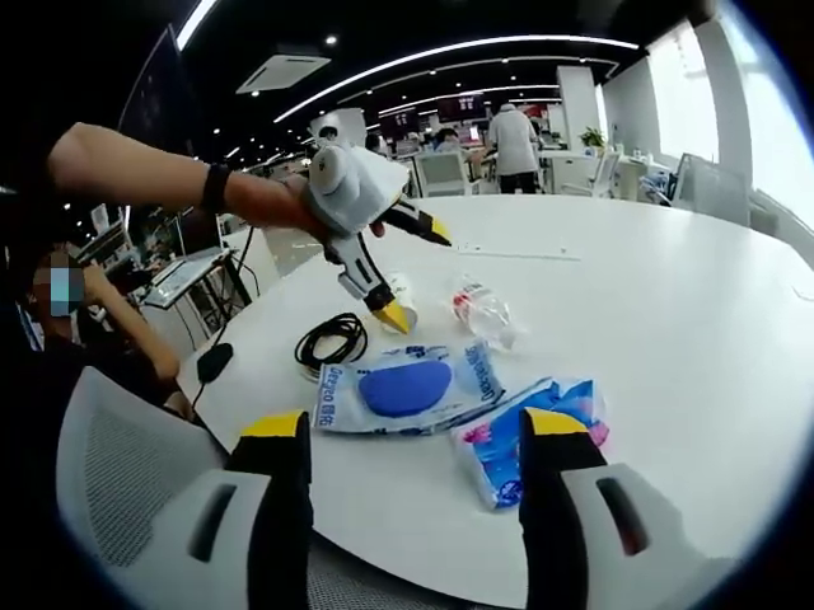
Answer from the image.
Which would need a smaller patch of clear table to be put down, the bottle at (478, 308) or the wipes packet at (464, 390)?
the bottle

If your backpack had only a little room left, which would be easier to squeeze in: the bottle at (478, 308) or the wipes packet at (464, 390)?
the bottle

